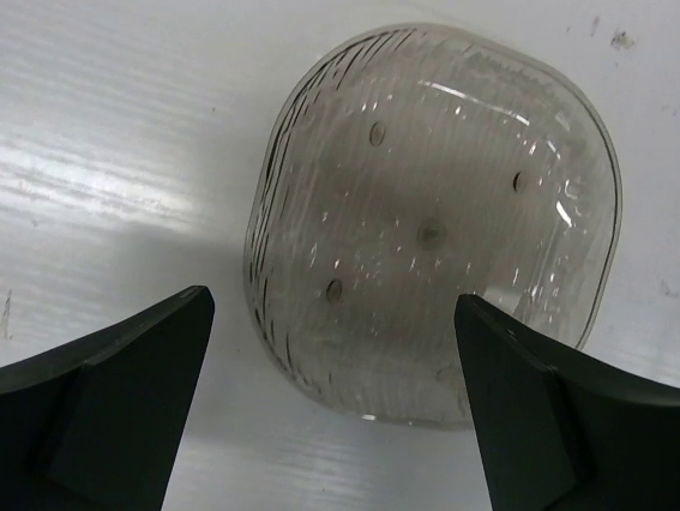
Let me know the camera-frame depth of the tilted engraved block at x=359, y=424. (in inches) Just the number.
not found
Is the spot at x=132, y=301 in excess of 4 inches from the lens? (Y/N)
Y
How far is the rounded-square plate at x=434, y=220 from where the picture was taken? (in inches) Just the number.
7.5
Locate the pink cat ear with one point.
not found
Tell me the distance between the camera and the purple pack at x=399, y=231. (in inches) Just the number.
not in this picture
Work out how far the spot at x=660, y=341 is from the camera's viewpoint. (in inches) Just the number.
8.9
